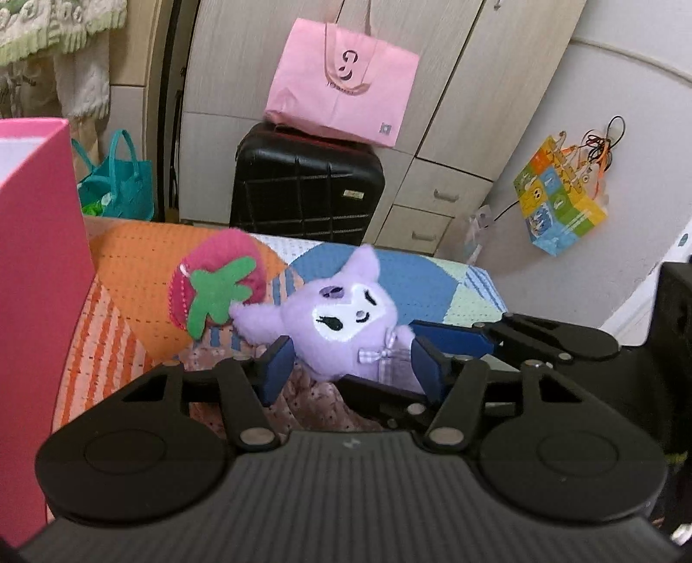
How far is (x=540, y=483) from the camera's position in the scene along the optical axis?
0.136ft

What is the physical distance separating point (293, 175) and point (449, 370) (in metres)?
0.642

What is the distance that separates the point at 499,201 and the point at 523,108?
13.32 inches

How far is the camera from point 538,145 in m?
0.859

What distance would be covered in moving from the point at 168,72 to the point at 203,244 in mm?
552

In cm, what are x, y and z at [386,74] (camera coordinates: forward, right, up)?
(65.0, 8.7, 44.6)

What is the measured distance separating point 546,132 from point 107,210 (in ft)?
4.152

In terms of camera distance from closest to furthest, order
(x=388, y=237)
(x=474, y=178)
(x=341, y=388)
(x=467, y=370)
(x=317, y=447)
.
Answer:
(x=317, y=447)
(x=467, y=370)
(x=341, y=388)
(x=474, y=178)
(x=388, y=237)

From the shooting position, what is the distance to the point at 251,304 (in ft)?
0.551

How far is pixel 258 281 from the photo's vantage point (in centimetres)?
17.1

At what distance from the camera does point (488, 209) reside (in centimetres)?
106.7

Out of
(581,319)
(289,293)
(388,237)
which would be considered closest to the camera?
(289,293)

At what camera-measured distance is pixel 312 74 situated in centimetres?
62.2

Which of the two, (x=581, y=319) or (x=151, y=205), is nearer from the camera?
(x=581, y=319)

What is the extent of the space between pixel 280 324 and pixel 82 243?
0.438 ft

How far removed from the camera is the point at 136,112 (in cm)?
77.0

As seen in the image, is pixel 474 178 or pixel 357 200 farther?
pixel 474 178

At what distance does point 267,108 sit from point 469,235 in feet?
2.543

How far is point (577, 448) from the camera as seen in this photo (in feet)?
0.152

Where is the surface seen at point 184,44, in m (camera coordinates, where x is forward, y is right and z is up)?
(0.760, -0.534, 0.724)

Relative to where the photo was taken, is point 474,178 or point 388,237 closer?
point 474,178

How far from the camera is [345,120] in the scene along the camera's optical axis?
2.216 ft

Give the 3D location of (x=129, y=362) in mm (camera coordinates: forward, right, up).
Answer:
(143, -122, -52)
